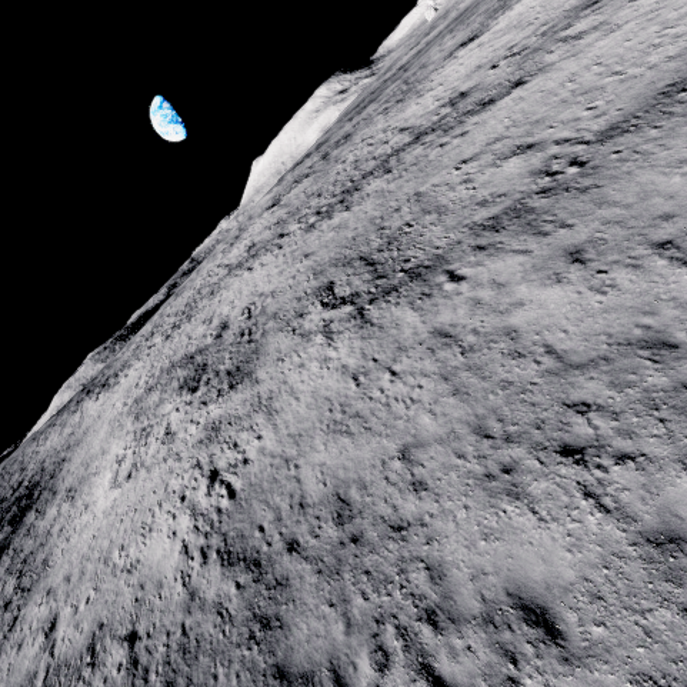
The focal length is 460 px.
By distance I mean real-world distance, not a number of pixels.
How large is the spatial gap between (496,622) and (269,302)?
24.4m

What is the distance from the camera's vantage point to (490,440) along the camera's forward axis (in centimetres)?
1057

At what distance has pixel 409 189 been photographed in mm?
25325

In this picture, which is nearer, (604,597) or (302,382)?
(604,597)

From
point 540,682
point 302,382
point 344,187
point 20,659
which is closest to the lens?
point 540,682

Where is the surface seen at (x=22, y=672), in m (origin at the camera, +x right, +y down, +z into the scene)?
(-13.04, 13.30, 19.49)

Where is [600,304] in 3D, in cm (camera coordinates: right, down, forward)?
(627, -96, 1094)

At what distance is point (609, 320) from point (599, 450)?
11.1 feet

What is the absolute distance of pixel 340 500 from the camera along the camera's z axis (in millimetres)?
12613

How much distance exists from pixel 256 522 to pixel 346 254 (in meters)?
15.4

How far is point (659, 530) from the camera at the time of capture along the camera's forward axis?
7.31 meters

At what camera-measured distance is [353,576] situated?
35.1ft

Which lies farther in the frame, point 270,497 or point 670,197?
point 270,497

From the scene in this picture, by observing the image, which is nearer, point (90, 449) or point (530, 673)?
point (530, 673)

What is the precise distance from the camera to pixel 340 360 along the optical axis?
699 inches

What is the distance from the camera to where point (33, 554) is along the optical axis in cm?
3161

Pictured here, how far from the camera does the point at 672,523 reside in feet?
23.8

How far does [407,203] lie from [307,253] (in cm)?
944

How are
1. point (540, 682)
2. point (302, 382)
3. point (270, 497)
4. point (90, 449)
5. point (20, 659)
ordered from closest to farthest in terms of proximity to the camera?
point (540, 682) → point (270, 497) → point (302, 382) → point (20, 659) → point (90, 449)

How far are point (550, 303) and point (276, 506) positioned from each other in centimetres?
1004

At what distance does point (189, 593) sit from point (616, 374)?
44.5 feet

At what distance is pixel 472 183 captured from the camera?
20.1 meters

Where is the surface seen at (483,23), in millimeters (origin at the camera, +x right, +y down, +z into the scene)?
(13046, -29798, 40959)
